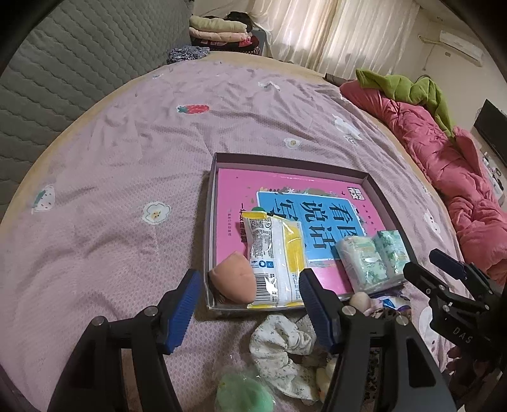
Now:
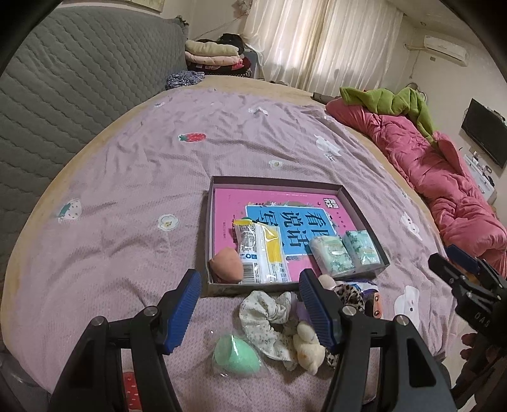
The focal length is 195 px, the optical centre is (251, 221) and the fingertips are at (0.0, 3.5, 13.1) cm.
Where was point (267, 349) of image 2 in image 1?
[283, 385]
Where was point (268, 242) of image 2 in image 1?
[288, 244]
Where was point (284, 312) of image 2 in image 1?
[308, 343]
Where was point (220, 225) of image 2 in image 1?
[224, 217]
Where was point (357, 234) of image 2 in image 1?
[390, 236]
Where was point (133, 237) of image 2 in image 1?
[111, 232]
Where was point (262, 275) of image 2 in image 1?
[281, 290]
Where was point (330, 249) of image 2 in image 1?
[364, 255]
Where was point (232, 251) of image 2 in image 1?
[242, 261]
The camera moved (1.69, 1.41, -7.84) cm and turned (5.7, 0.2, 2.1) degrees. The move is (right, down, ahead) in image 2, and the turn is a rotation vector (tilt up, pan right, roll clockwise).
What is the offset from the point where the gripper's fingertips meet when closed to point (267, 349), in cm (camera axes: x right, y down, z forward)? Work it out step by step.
In image 1: (283, 385)
Lens distortion: too large to triangulate
Depth by eye ≈ 19.7 cm
Right of the camera ≈ 1.9 cm
Down from the camera ≈ 15.2 cm
Offset = (right, down, depth) - fingertips = (1.9, 15.2, 19.7) - (0.0, 3.5, 13.1) = (1.9, 11.7, 6.6) cm
Is that point where the fingertips would close? no
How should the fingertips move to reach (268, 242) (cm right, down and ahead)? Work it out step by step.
In image 1: (288, 244)
Lens distortion: small
Without the rotation = (288, 244) rotated by (-5.7, -0.2, -2.1) degrees = (289, 263)
Shift in x = 289 - 268 = 21 px
Pixels from centre = 289 - 251 = 38 px
Depth = (focal length × move right - pixels from centre × move ahead) / shift = (195 × 1.69 - 38 × (-7.84)) / 21 = (329.55 - (-297.92)) / 21 = 627.47 / 21 = 29.9 cm
Right of the camera = (x - centre x) × depth / focal length = (268 - 251) × 29.9 / 195 = 2.6 cm
Down from the camera = (y - centre y) × depth / focal length = (242 - 221) × 29.9 / 195 = 3.2 cm
Offset = (right, down, depth) - fingertips = (2.6, 3.2, 29.9) - (0.0, 3.5, 13.1) = (2.6, -0.3, 16.8) cm
Is that point where the fingertips would close? no
